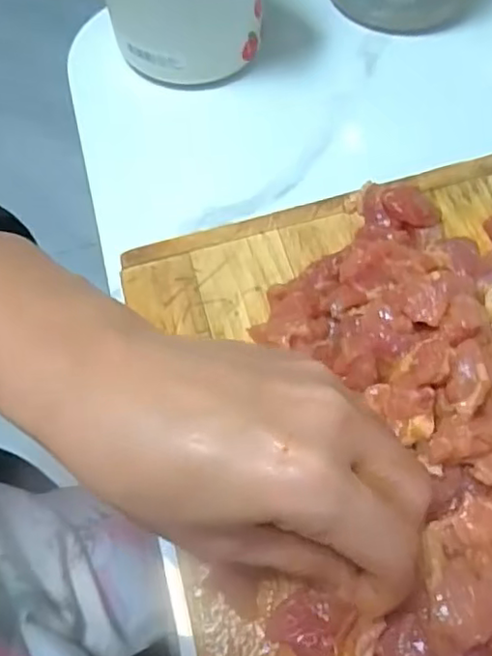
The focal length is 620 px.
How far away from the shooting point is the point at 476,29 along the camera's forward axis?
41.6 cm

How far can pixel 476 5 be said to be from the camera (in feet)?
1.392

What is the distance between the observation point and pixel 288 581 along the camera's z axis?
235 millimetres

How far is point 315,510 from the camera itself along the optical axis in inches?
6.63

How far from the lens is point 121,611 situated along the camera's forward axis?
0.458 meters

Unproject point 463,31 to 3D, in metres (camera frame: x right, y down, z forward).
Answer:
(0.156, -0.210, 0.418)

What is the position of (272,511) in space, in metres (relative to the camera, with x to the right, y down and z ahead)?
(0.008, 0.050, 0.170)

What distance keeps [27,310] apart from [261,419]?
87 mm

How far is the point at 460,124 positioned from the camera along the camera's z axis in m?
0.455

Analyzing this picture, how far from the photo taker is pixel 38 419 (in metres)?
0.189

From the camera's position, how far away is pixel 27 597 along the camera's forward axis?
409mm

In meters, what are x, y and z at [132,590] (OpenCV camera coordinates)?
(-0.080, 0.193, 0.469)

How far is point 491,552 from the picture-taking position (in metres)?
0.218
